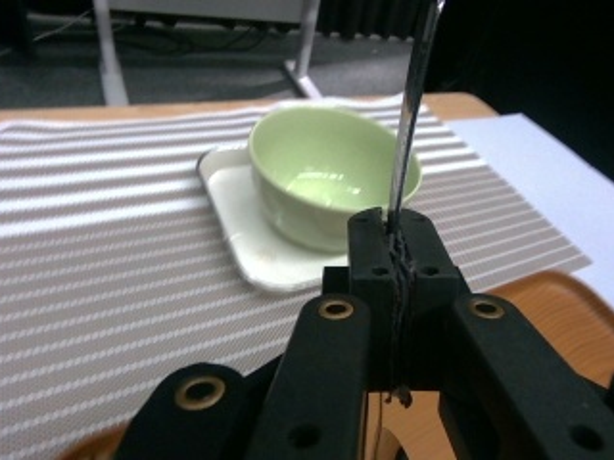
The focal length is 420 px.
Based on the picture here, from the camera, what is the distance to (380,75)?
2.014 meters

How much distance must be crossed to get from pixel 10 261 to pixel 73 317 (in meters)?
0.058

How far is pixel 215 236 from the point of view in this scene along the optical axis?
11.97 inches

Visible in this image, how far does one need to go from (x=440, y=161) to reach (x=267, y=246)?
229 mm

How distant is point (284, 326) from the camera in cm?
26.1

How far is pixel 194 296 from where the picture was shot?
0.876ft

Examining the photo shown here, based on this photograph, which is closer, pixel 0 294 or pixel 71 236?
pixel 0 294

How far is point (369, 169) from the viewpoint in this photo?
335 millimetres

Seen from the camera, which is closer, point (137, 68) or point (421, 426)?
point (421, 426)

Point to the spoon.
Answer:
[407, 115]

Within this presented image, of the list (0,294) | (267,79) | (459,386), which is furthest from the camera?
(267,79)

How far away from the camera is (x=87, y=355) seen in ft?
0.756

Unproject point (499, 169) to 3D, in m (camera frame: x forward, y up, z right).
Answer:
(0.447, 0.068, 0.216)

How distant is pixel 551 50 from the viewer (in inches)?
43.54

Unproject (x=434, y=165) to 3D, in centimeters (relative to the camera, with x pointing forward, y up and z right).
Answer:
(42.5, 6.7, 13.4)

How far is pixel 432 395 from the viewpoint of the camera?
0.239 meters

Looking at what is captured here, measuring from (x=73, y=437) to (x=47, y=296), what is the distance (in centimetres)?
8.6

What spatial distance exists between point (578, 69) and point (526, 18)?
254 mm
